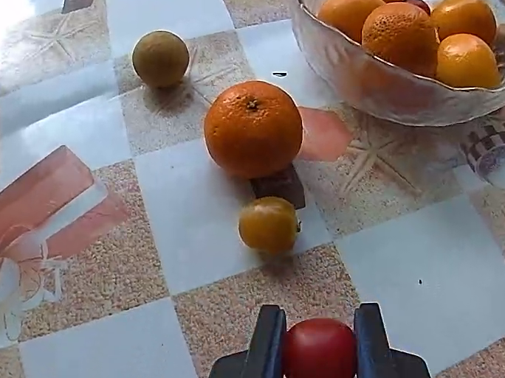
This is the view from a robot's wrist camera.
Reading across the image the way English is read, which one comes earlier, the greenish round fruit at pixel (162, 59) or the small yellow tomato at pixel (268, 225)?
The greenish round fruit
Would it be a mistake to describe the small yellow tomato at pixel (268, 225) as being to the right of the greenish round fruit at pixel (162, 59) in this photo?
No
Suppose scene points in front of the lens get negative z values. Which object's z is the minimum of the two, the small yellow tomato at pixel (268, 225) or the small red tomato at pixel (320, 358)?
The small yellow tomato
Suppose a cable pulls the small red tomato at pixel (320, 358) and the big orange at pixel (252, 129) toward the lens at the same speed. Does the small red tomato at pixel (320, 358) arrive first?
Yes
